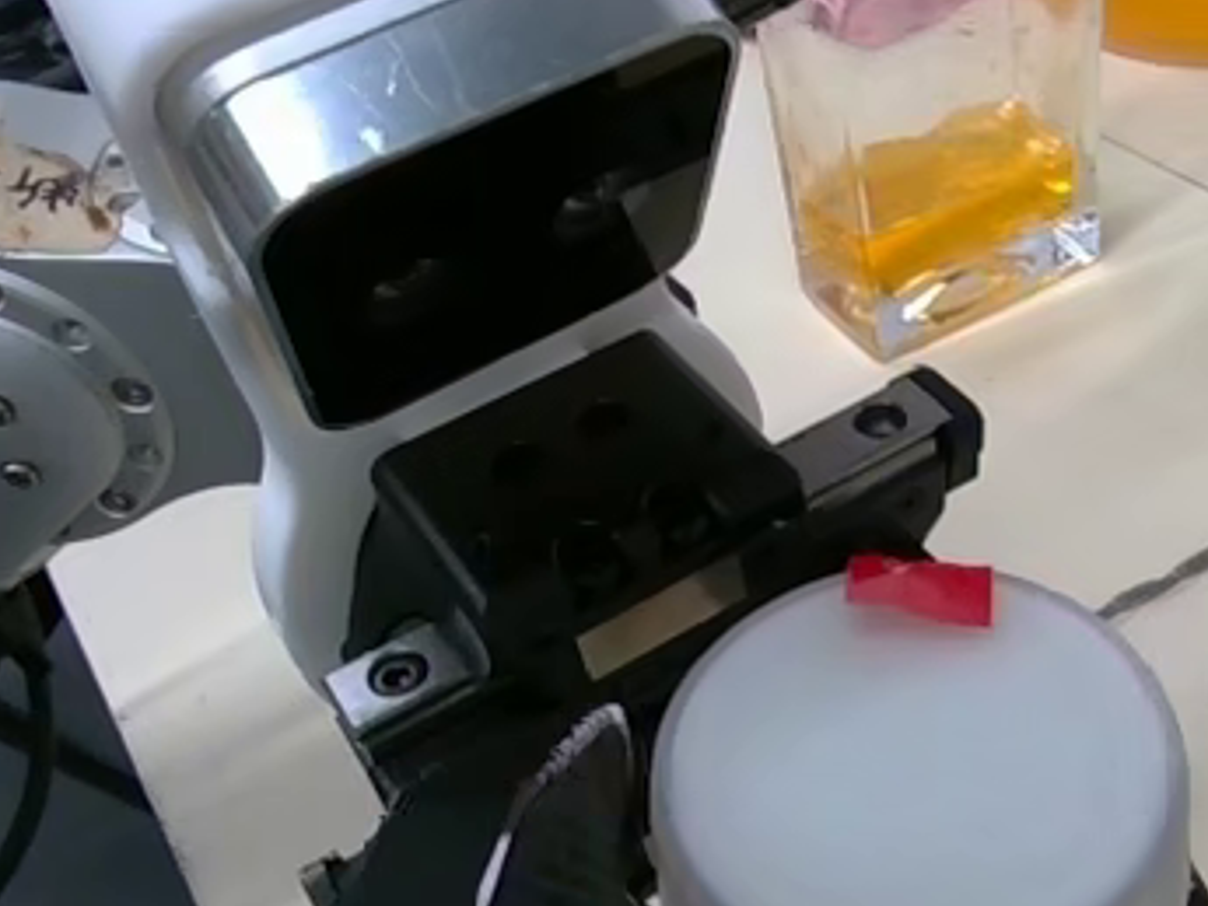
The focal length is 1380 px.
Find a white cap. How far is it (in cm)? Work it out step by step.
Position in the image: (919, 823)
Edges: (660, 868), (1185, 858)
Apparent size = sqrt((1185 - 660)^2 + (868 - 858)^2) = 525 px
True size ≈ 3.8 cm
Distance = focal length * true size / apparent size = 1380 * 3.8 / 525 = 10.0 cm
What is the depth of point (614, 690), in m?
0.139
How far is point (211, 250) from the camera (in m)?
0.108
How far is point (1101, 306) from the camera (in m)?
0.453
